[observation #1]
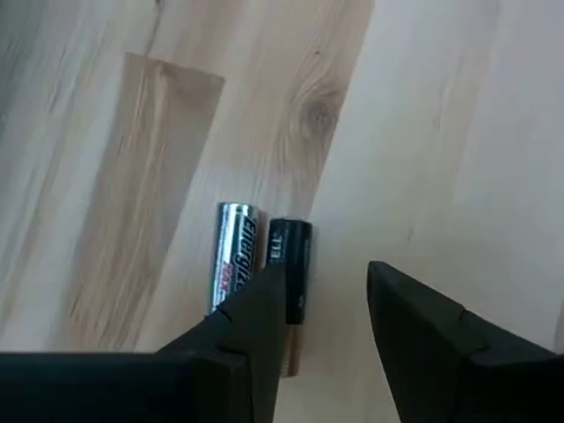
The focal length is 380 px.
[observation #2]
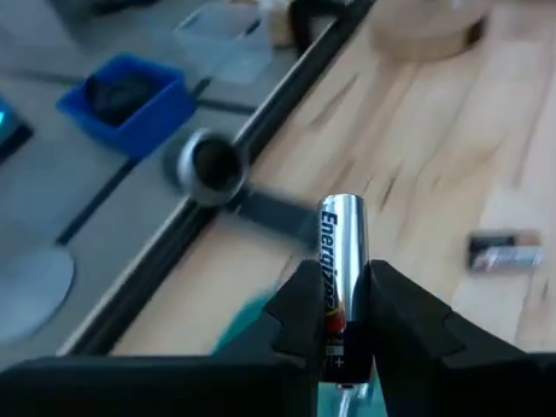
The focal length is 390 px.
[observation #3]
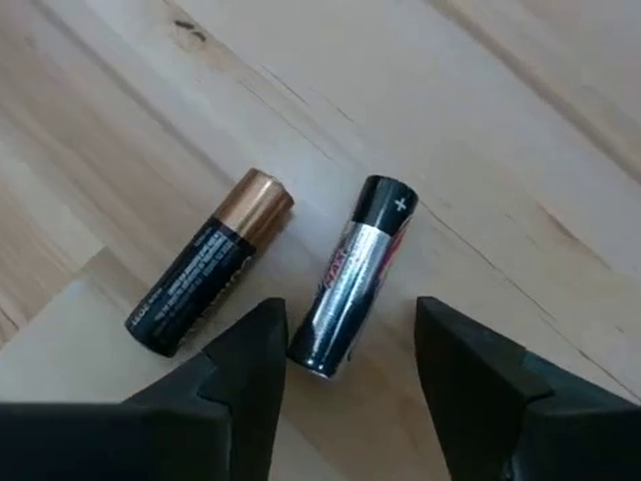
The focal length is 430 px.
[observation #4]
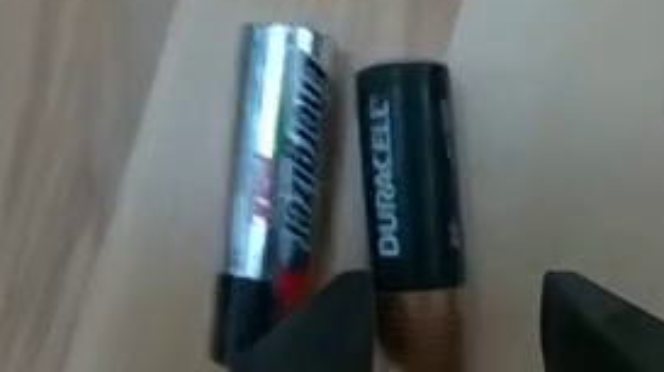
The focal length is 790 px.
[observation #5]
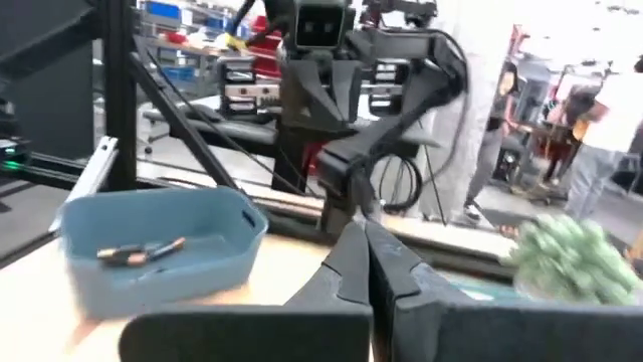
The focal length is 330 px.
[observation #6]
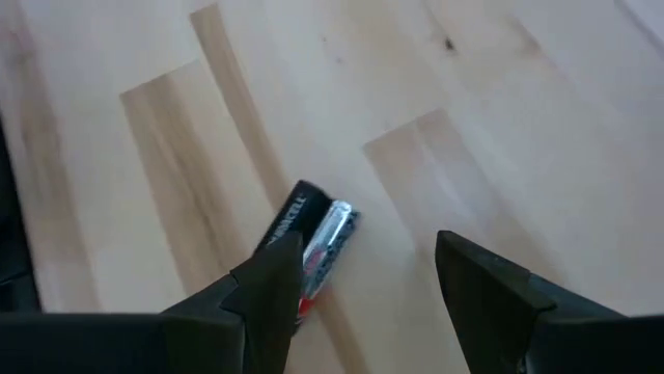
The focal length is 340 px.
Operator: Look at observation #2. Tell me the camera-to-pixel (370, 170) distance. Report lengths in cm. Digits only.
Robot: 36.4
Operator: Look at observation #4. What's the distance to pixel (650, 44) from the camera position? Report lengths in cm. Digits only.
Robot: 11.5
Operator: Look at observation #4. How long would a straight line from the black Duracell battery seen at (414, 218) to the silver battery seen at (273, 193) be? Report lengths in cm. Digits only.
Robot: 2.0
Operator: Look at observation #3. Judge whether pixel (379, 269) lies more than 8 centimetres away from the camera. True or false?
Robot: True.
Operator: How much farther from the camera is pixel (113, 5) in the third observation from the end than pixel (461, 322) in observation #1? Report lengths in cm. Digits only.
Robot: 5.4
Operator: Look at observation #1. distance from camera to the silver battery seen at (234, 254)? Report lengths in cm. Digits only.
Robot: 12.1
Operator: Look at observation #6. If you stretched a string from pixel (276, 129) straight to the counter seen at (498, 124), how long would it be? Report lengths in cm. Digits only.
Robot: 9.8
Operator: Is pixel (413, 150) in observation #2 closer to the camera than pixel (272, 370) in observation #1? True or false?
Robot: False.
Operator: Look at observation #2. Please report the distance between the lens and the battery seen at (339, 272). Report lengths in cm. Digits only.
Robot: 9.2
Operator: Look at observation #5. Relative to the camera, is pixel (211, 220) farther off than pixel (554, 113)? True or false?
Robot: False.
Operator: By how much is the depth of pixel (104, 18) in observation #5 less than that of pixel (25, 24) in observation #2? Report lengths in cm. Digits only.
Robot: 277.5
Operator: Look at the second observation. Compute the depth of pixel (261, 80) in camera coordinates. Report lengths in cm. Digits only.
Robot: 213.7
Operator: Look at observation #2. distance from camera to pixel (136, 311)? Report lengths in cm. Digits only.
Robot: 33.6
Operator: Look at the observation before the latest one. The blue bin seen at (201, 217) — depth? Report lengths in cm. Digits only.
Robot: 47.5
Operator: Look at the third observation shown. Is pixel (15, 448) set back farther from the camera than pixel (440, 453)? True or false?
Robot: False.
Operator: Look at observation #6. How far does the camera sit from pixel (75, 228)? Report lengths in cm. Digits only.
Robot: 14.8
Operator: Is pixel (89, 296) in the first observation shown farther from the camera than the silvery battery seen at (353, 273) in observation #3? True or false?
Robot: True.
